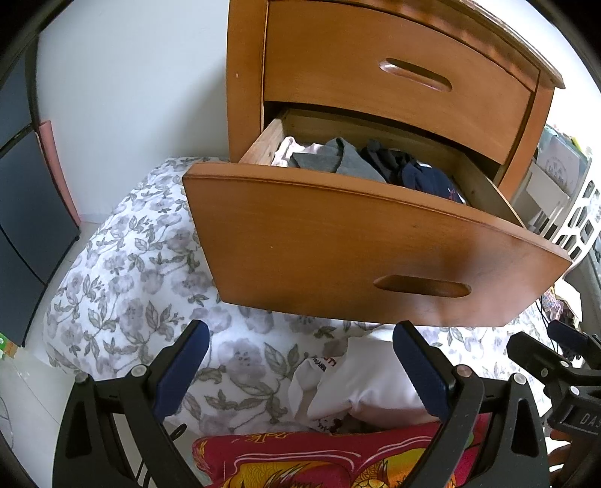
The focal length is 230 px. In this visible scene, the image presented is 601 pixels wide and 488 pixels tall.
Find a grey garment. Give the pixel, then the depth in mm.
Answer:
(346, 161), 246 mm

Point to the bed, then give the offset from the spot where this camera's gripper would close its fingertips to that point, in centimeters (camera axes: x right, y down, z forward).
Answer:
[124, 285], offset (-34.5, 1.6, 22.5)

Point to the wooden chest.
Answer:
(394, 75)

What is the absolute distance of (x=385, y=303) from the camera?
20.1 centimetres

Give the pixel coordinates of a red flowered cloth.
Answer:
(301, 458)

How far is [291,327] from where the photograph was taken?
36.2cm

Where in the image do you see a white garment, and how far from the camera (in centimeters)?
[361, 383], 20.6 centimeters

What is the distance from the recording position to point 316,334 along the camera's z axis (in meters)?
0.358

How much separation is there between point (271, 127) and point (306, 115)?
11.5 cm

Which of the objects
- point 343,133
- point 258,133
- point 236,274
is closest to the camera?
point 236,274

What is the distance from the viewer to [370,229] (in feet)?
0.446

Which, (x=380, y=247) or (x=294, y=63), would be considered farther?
(x=294, y=63)

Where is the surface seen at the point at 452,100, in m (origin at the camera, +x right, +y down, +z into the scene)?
(0.197, -0.206, 0.195)

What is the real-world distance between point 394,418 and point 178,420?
0.293 m

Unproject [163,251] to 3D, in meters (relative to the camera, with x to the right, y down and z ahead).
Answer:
(-0.281, -0.018, 0.415)

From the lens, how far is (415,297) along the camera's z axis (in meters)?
0.187

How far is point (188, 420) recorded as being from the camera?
24.8 cm

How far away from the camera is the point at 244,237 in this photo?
6.07 inches

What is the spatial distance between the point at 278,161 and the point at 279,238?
172 millimetres

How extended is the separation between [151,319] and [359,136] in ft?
1.576

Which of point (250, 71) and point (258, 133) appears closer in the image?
point (250, 71)

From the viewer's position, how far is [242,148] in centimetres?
29.2
